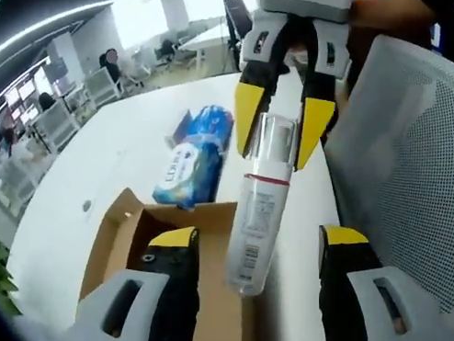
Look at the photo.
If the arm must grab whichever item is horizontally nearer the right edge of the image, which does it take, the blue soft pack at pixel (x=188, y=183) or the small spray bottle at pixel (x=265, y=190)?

the small spray bottle

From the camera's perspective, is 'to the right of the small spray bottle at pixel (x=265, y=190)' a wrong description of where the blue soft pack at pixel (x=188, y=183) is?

yes

